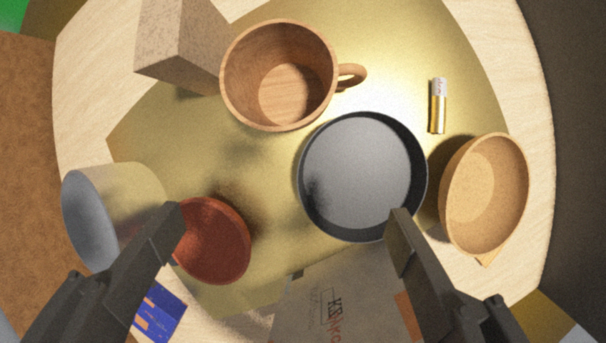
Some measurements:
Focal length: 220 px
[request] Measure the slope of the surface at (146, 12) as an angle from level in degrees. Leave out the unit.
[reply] 0
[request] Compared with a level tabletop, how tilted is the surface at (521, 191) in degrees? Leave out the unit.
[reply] 79
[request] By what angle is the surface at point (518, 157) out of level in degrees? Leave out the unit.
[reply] 80
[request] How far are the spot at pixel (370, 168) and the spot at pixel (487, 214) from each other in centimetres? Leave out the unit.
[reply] 18.7
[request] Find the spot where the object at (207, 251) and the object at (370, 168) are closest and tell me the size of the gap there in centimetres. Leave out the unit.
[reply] 6.3
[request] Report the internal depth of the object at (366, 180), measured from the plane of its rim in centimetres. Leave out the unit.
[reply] 3.1
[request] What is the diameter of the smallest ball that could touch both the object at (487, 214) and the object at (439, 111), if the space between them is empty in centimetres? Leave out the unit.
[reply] 2.4
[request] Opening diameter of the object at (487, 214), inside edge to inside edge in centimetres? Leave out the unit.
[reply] 13.6
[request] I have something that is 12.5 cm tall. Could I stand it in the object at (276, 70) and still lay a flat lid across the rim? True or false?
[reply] False.
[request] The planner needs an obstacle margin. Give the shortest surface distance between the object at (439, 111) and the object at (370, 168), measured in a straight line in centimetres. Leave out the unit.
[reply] 3.2
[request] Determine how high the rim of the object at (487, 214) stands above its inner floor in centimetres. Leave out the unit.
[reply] 5.1
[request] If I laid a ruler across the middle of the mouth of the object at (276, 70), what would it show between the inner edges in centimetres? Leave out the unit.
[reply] 8.1
